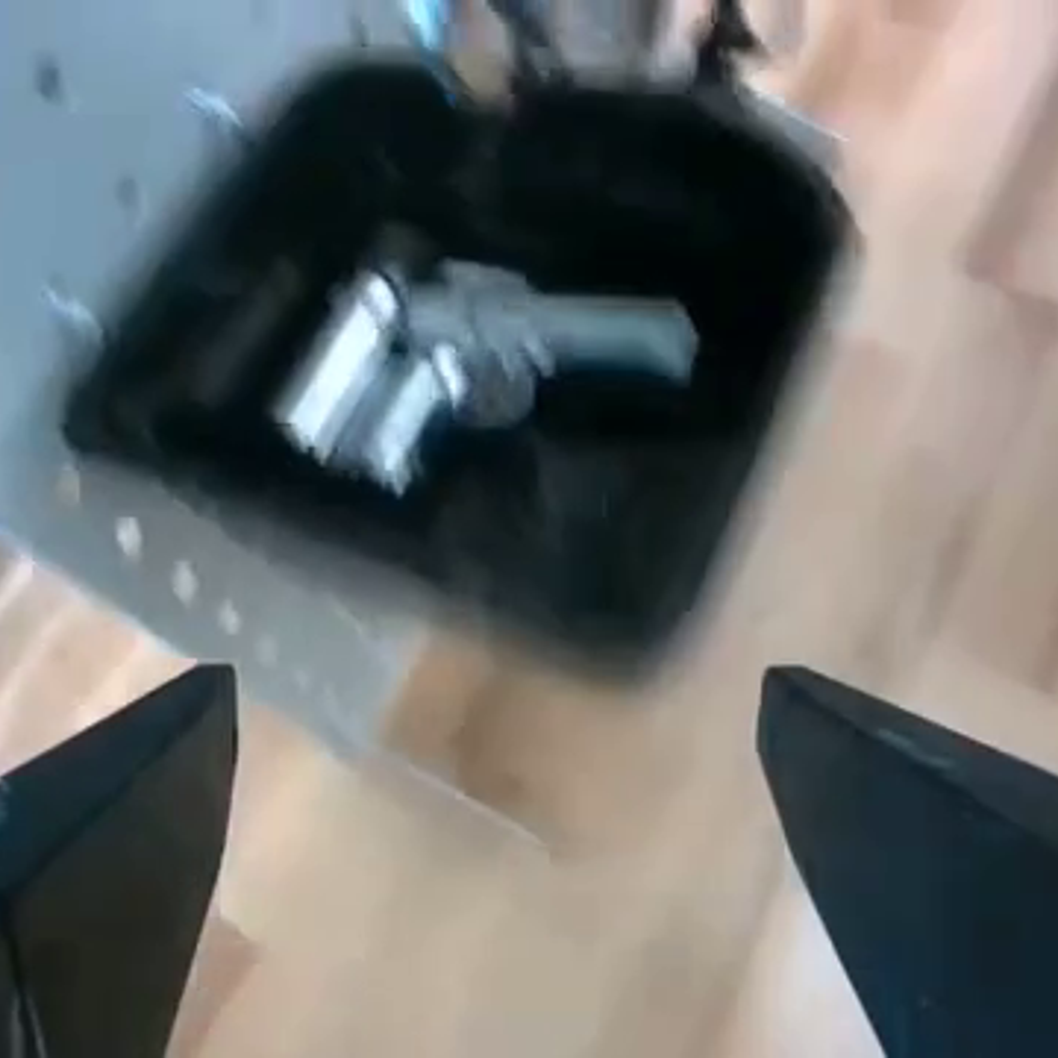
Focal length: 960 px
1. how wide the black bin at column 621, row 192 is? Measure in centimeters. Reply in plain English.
Side to side, the width of the black bin at column 621, row 192 is about 11.5 cm.
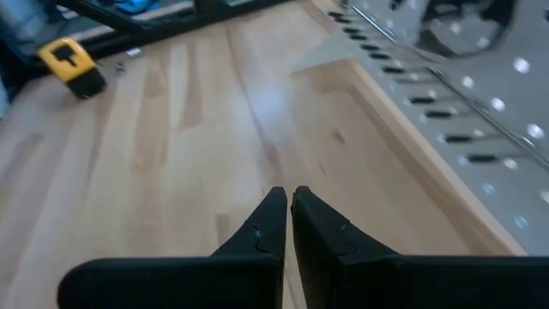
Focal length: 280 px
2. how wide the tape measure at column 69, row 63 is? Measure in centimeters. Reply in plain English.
Side to side, the width of the tape measure at column 69, row 63 is about 5.1 cm.
